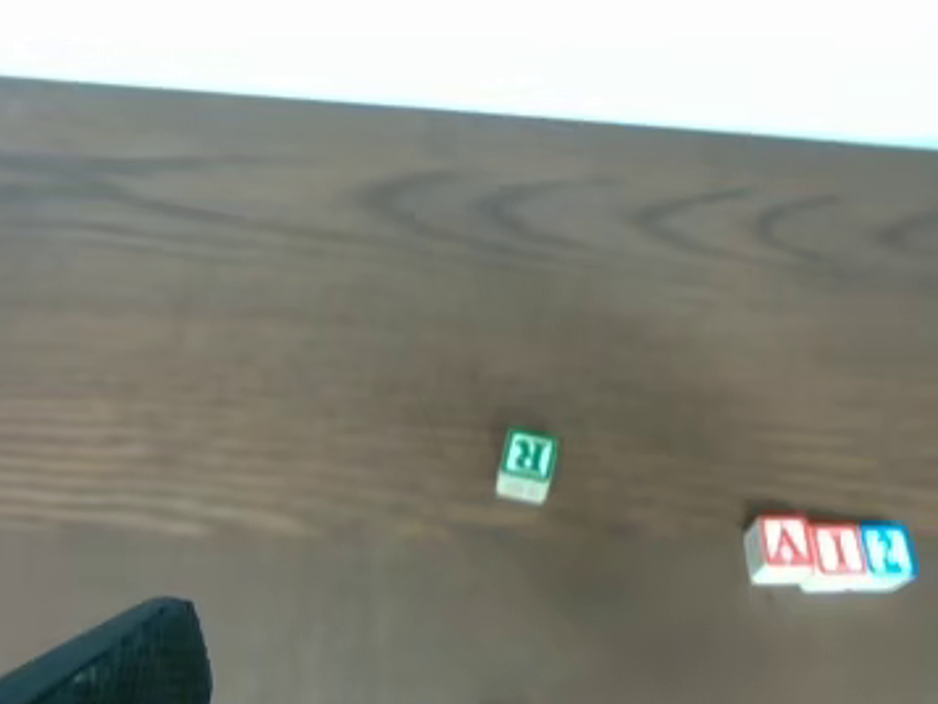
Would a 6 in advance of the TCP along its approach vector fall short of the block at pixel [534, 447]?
yes

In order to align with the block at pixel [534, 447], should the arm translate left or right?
left

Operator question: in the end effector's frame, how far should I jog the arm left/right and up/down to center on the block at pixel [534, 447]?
left: 1.3 in, down: 7.9 in

